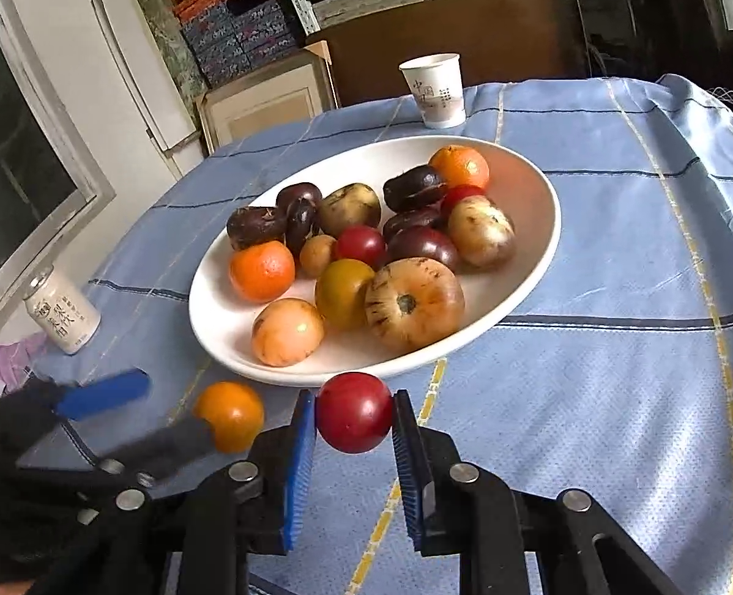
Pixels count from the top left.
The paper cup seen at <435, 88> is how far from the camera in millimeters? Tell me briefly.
381 mm or so.
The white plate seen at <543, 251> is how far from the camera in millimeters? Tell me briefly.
175 mm or so.
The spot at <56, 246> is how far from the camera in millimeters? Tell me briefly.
1011 mm or so.
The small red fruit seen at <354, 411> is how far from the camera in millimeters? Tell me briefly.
114 mm or so.
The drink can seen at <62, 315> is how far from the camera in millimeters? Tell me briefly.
302 mm or so.
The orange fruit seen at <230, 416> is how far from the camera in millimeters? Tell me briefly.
174 mm or so.
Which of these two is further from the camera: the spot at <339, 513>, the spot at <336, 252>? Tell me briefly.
the spot at <336, 252>
